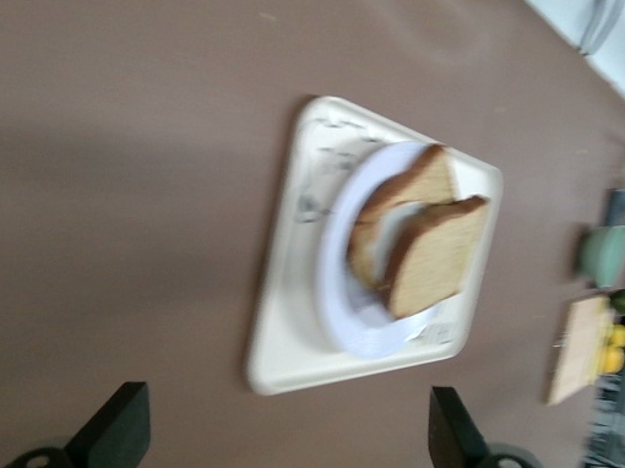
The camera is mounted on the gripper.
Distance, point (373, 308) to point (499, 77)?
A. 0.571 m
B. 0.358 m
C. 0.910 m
B

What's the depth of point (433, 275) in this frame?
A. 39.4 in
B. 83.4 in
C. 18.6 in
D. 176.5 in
C

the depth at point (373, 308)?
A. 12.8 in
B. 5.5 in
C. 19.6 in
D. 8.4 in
C

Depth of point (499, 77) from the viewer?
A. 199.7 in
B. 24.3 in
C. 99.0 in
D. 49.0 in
B

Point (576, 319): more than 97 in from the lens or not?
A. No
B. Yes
A

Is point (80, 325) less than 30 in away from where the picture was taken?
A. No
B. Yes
B

